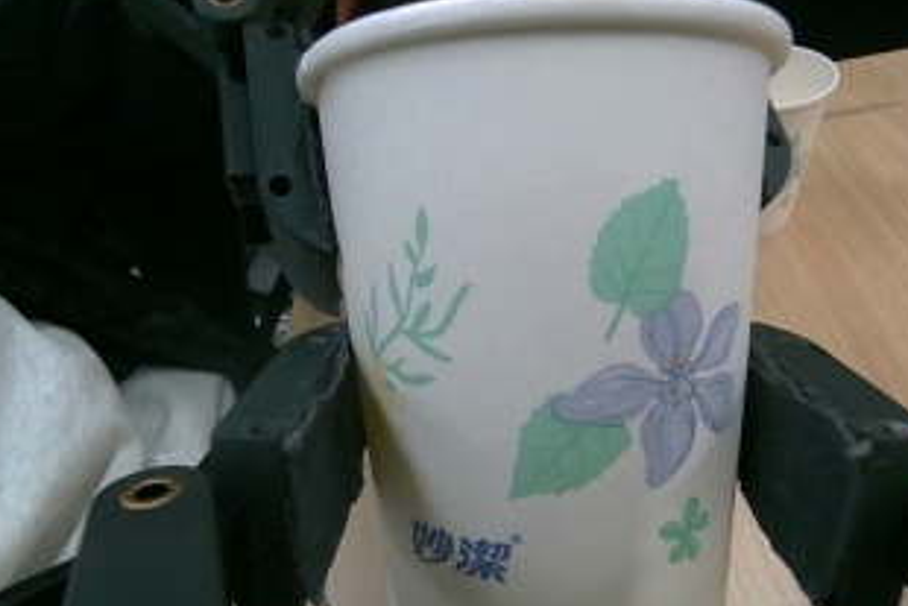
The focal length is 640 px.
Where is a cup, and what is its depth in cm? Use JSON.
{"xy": [540, 112], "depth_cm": 6.4}
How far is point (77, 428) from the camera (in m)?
0.241
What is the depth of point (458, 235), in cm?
6.9
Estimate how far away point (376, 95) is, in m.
0.070
